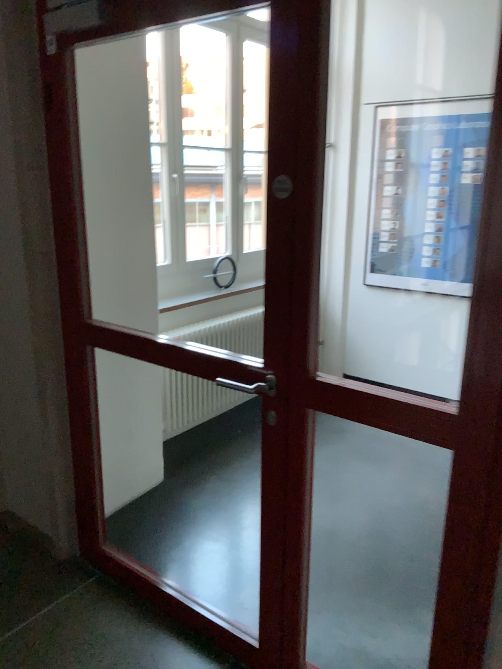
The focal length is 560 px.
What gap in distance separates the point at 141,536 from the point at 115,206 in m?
1.53

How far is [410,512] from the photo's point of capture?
2.81 meters

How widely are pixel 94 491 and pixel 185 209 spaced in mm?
2019

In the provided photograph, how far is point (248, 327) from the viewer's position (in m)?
3.77

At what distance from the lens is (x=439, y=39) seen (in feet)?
12.0

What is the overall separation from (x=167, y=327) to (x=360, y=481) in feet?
4.67

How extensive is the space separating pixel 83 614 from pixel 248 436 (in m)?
1.70

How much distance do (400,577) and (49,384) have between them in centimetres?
167

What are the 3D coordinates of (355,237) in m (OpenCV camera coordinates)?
(0.81, -0.69, 4.28)

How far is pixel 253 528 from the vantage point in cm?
267

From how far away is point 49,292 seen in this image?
2.19 meters

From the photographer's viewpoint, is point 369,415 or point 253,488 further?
point 253,488

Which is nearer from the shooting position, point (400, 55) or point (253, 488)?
point (253, 488)

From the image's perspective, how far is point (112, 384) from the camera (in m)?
2.67

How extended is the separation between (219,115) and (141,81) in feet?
4.68

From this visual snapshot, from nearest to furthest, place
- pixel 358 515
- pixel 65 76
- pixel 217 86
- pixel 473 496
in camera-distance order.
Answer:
pixel 473 496
pixel 65 76
pixel 358 515
pixel 217 86

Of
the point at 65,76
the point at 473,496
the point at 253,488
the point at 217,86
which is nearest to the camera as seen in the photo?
the point at 473,496

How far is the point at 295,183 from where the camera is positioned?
1.44 m

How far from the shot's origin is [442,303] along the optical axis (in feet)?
13.1

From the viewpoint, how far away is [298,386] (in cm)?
155

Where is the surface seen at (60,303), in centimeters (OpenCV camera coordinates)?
(-74, -9, 216)

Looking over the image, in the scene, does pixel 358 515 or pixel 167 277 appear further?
pixel 167 277

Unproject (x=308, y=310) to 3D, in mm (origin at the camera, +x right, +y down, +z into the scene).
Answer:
(161, -44, 1530)
